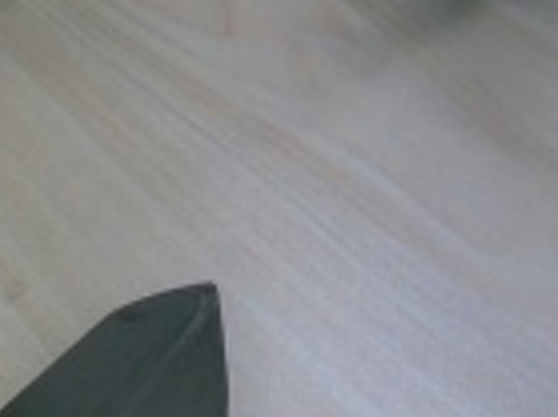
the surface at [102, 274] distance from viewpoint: 22 centimetres
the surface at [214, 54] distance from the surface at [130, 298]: 8 centimetres
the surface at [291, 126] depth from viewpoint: 23 centimetres
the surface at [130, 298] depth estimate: 21 centimetres
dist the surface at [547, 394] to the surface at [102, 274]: 11 centimetres
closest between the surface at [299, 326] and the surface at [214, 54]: the surface at [299, 326]
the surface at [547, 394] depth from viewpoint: 16 centimetres
